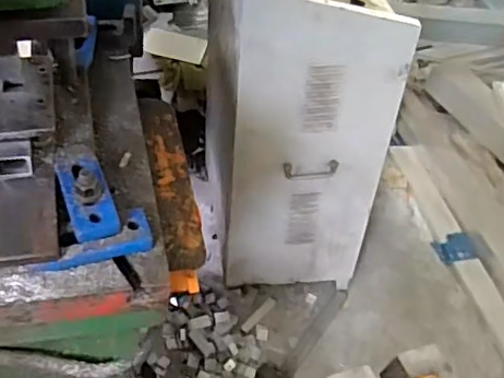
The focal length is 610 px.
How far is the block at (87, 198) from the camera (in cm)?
72.5
